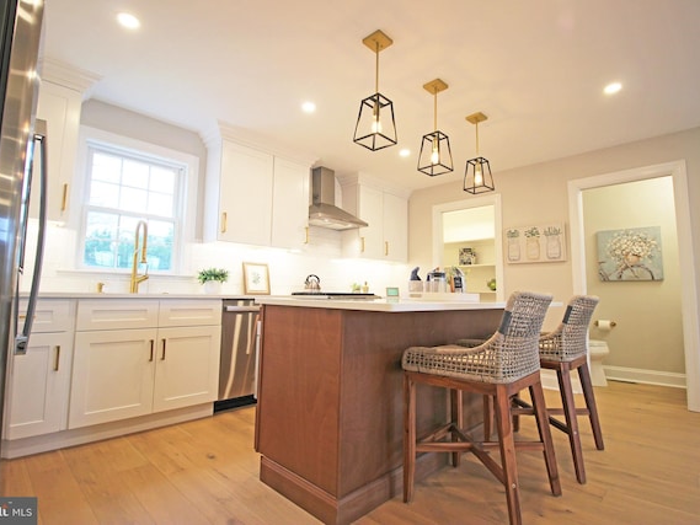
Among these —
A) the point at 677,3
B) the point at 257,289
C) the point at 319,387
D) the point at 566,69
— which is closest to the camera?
the point at 319,387

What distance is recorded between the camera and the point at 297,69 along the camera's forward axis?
257 centimetres

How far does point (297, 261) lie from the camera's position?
4.38 m

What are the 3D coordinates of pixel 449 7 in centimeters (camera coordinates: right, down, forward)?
(54, -139, 201)

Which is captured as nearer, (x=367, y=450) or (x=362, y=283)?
(x=367, y=450)

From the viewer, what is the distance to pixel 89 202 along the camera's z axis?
299 cm

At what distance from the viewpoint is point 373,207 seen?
4.97m

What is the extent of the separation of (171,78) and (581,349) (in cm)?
333

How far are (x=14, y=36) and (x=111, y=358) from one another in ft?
7.12

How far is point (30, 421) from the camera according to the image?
6.81ft

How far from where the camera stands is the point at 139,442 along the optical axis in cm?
236

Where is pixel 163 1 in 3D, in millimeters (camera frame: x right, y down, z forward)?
(-1014, -1411, 1974)

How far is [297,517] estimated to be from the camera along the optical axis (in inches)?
61.1

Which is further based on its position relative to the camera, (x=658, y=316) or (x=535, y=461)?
(x=658, y=316)

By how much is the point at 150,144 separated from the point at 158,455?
2.54m

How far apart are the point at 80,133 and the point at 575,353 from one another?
12.7 feet

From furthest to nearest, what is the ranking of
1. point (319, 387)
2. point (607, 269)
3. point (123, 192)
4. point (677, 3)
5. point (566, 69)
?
point (607, 269)
point (123, 192)
point (566, 69)
point (677, 3)
point (319, 387)

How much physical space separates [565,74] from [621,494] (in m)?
2.58

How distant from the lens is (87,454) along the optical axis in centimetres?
215

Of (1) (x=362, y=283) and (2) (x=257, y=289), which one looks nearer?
(2) (x=257, y=289)

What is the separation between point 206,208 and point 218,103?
996 mm

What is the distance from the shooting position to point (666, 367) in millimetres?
4300

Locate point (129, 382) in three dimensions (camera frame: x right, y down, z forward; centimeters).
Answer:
(-150, 82, 247)
